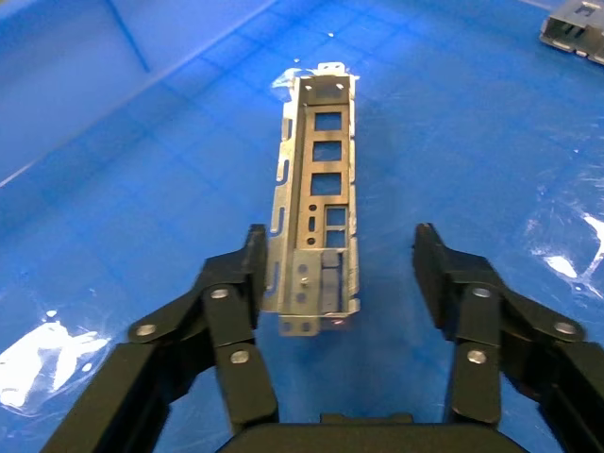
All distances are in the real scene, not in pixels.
* **Euclidean distance the spot at (58,43) to the spot at (370,273):** 20 cm
* **Euclidean distance the spot at (331,176) to the spot at (420,380):** 10 cm
* **Euclidean distance the spot at (399,329) to the spot at (301,182):** 8 cm
